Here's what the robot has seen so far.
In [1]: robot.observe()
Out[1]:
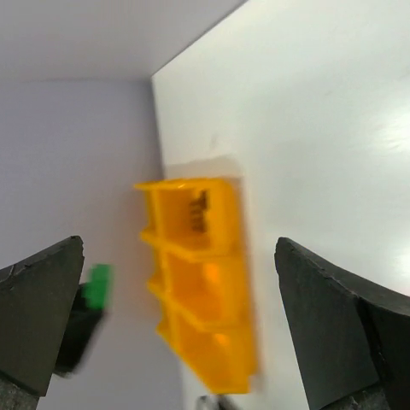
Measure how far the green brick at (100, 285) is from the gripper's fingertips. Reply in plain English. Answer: That's about 24.6 centimetres.
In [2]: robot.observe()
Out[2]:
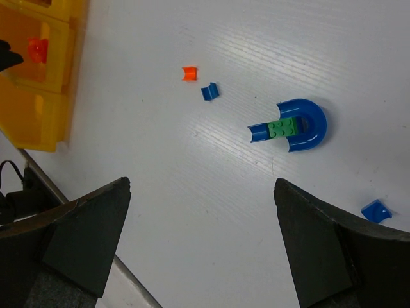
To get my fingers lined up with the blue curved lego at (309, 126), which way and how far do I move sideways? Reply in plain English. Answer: 9.5 centimetres right, approximately.
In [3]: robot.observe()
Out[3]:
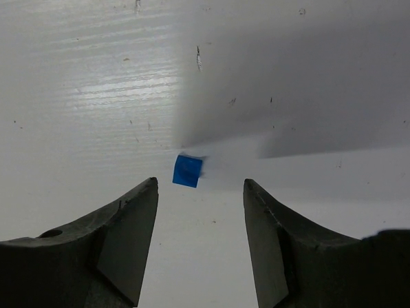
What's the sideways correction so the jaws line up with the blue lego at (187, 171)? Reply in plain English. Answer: Close to 0.8 centimetres left.
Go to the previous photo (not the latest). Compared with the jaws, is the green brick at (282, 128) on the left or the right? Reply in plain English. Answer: Right, as far as I can tell.
